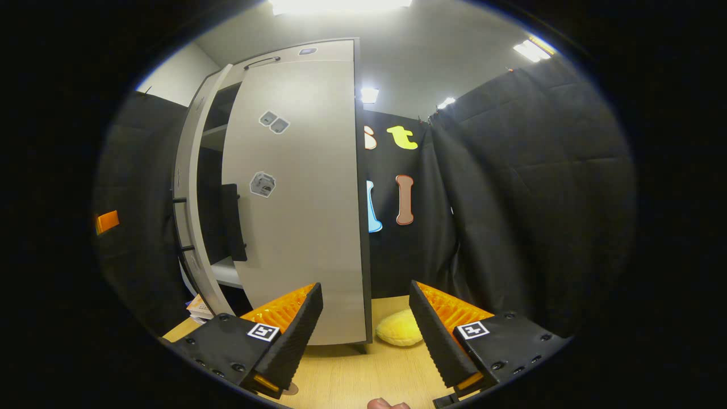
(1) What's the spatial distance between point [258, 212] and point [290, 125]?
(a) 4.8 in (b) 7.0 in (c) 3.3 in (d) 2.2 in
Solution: b
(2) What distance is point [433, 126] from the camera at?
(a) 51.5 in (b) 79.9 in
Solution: a
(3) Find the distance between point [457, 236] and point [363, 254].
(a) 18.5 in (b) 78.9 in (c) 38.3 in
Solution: c
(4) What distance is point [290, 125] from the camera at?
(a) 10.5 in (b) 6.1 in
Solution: a
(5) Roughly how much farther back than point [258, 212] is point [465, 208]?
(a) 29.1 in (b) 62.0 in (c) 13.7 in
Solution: a
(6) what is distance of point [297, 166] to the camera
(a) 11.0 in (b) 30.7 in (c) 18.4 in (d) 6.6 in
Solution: a
